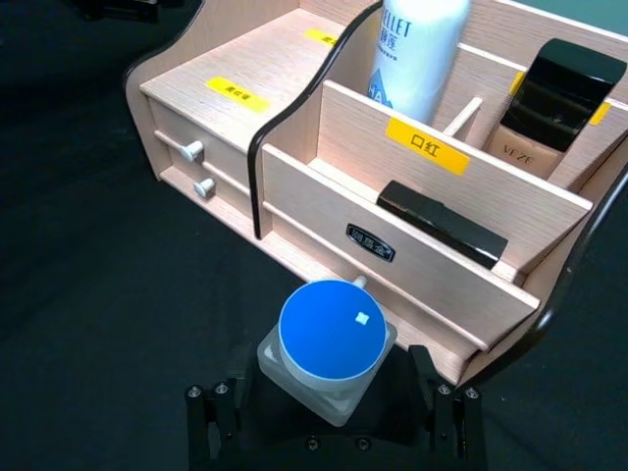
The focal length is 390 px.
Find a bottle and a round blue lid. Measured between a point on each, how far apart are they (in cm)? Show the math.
Bottle: pixel (419, 29), depth ≈ 18.9 cm
Round blue lid: pixel (332, 324), depth ≈ 19.2 cm
Gap across the image ≈ 15.2 cm
Depth gap = 19.2 - 18.9 = 0.3 cm
Distance = √(gap across the image² + depth gap²) = √(15.2² + 0.3²) = 15.2 cm
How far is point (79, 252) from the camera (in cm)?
27.2
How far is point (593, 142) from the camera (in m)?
0.21
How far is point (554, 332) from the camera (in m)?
0.25
